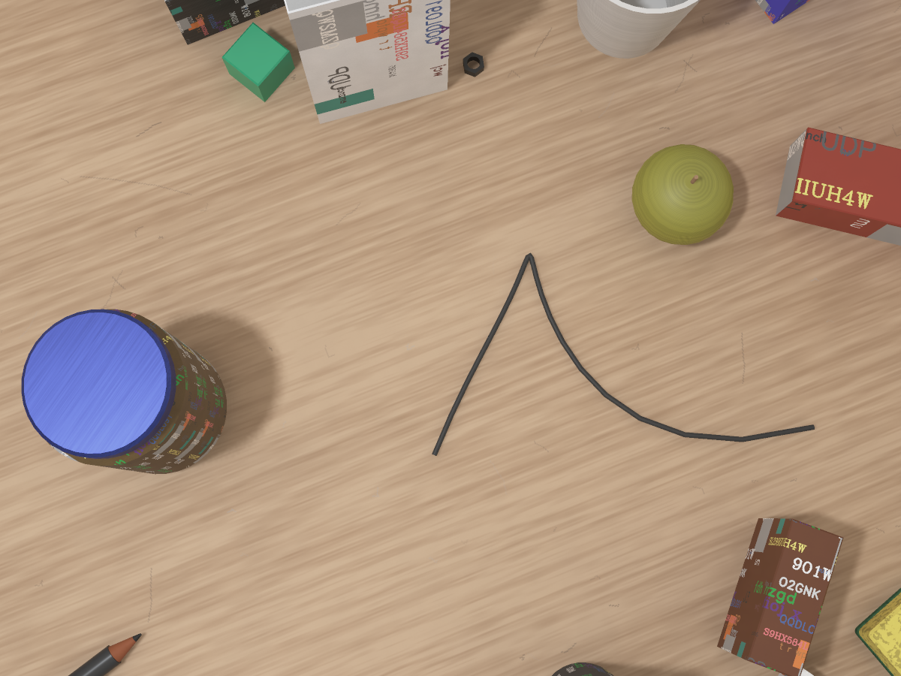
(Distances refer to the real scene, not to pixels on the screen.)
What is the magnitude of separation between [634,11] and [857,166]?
0.174 metres

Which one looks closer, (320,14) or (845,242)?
(320,14)

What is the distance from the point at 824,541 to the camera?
25.63 inches

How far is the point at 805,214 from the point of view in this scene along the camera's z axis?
0.734 m

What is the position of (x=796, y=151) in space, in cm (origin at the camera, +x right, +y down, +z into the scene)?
(21.9, -11.8, 73.7)

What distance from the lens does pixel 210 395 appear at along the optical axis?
0.670 meters

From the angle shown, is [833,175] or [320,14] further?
[833,175]

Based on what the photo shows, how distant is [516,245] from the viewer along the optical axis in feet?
2.448

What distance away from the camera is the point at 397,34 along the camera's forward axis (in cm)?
65.3

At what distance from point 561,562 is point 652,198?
0.752 feet

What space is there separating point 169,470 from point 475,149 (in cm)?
27.9

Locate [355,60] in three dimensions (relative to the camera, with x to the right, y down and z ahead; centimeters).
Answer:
(-5.5, -16.0, 67.1)

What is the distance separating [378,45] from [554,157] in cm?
15.3

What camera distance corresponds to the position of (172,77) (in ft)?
2.493

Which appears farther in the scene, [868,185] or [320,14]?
[868,185]

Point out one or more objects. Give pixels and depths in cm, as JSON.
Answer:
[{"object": "jar", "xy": [122, 393], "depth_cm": 58.1}, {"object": "nut", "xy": [473, 58], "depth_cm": 76.0}]

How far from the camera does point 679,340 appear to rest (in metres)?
0.739

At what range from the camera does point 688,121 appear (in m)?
0.760
